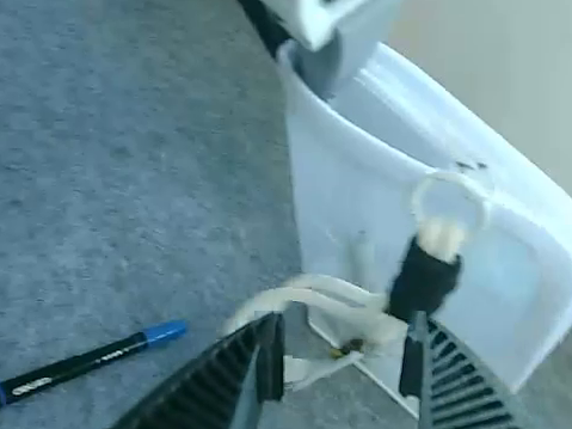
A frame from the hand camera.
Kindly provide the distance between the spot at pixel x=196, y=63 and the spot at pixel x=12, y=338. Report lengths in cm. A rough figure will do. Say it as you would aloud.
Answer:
Thirty-four centimetres
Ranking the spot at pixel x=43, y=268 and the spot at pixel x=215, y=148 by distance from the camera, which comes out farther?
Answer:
The spot at pixel x=215, y=148
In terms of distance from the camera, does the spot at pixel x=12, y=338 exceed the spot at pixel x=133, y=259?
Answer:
No
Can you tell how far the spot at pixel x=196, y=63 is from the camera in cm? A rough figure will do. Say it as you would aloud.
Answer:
Fifty-three centimetres
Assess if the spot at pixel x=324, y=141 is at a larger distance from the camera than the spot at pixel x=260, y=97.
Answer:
No
